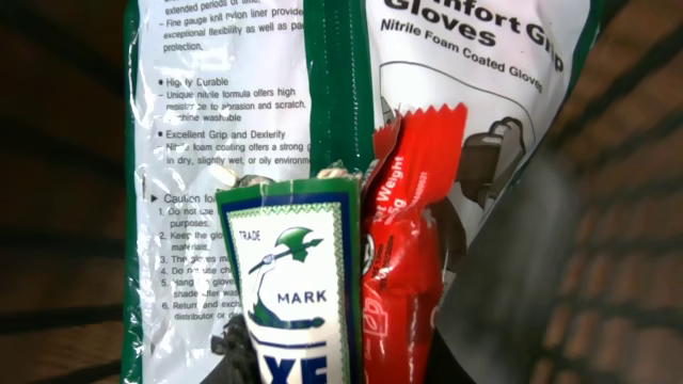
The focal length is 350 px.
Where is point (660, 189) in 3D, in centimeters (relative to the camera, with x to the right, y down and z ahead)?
(15.7, -0.2, 16.9)

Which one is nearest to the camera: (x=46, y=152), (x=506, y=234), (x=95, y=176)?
(x=46, y=152)

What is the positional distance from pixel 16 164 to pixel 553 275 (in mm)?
284

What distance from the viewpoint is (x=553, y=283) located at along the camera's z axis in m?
0.221

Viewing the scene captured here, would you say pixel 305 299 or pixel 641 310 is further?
pixel 641 310

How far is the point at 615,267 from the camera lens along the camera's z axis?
7.07 inches

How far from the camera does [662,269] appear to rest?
15.5 cm

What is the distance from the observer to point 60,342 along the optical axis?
163 millimetres

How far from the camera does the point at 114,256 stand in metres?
0.177

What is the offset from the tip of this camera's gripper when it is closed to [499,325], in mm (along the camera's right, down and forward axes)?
(108, 57, 139)

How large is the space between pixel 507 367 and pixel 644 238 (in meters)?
0.116

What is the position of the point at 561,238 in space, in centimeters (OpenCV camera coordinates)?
(14.6, 3.0, 22.8)

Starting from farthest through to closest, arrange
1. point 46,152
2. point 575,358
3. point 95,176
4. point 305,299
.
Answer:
point 575,358 > point 95,176 > point 46,152 > point 305,299

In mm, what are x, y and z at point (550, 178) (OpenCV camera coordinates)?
(147, -10, 243)

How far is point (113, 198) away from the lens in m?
0.168

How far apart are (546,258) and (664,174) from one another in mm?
86

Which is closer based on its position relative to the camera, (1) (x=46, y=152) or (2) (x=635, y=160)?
(1) (x=46, y=152)

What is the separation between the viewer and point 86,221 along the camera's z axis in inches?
6.29

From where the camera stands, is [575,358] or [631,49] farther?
[575,358]

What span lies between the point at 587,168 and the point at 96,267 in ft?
0.942

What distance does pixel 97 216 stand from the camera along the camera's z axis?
6.43 inches

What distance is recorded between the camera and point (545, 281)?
0.227 metres

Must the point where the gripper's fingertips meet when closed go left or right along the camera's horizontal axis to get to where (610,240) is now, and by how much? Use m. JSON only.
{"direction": "right", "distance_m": 0.149}

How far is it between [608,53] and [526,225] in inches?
4.73

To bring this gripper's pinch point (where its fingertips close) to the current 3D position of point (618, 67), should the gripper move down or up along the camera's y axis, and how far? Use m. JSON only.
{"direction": "up", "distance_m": 0.095}

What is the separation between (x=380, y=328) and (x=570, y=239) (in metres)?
0.211

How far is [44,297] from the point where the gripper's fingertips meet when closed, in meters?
0.143
